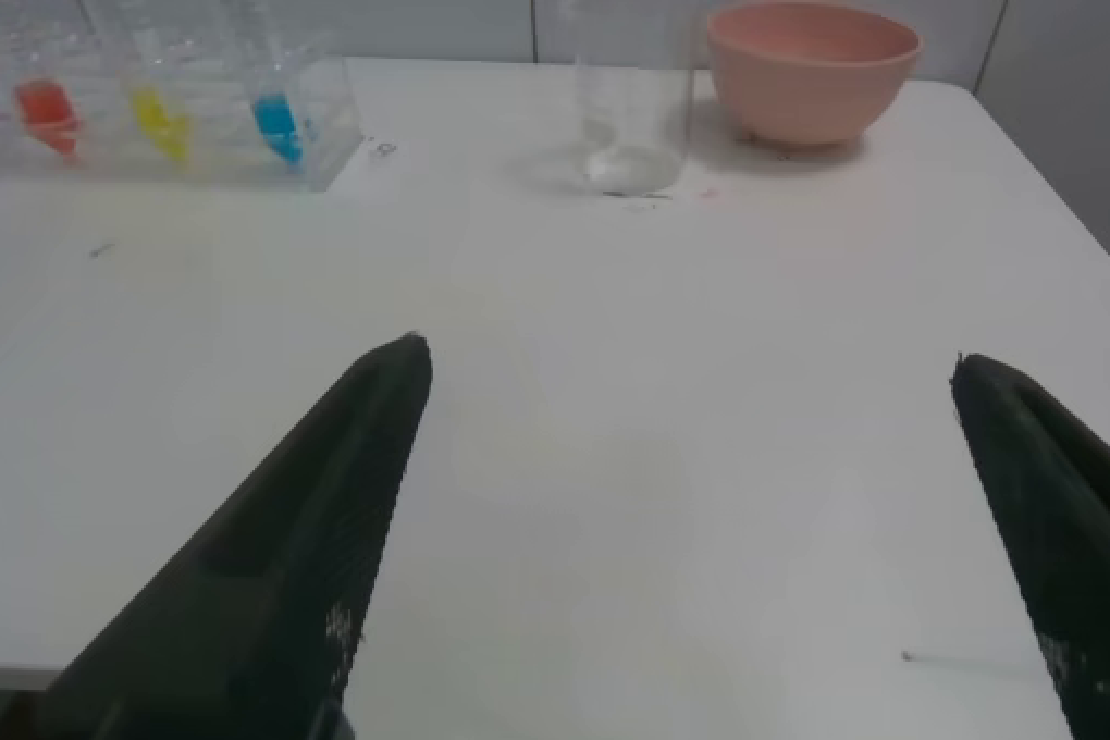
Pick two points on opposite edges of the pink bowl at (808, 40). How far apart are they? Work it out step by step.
Physical span ≈ 12.7 cm
Edges: (712, 72), (908, 72)
Span in the image = 908 − 712 = 196 px
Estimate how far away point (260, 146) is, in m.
0.45
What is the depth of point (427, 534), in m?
0.26
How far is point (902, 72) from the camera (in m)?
0.46
